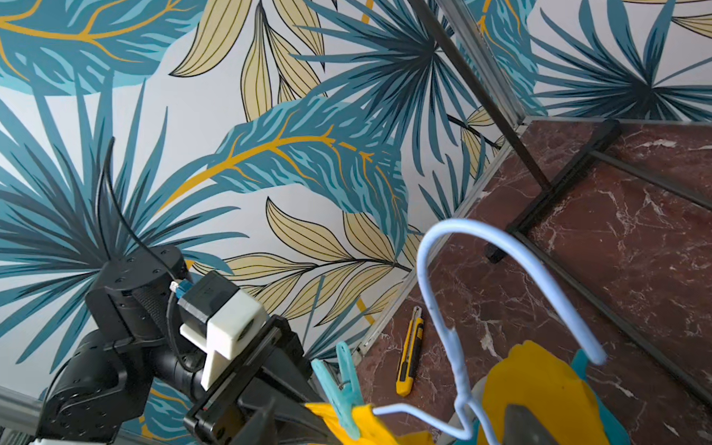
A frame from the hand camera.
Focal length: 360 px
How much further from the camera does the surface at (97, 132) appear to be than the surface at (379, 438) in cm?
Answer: 35.6
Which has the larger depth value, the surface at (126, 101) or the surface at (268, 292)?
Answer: surface at (268, 292)
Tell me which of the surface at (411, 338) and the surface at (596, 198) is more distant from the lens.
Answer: surface at (411, 338)
